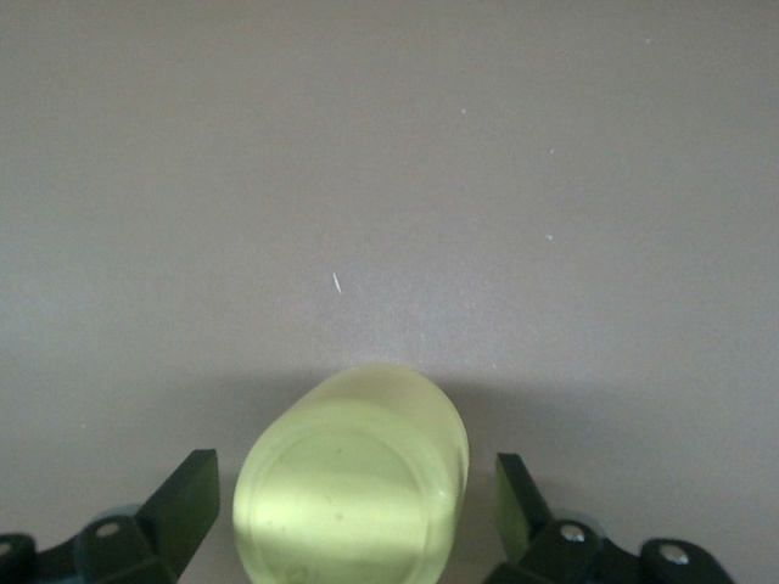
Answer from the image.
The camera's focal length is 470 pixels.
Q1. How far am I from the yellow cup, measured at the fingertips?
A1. Measured from the fingertips, the yellow cup is 5 cm away.

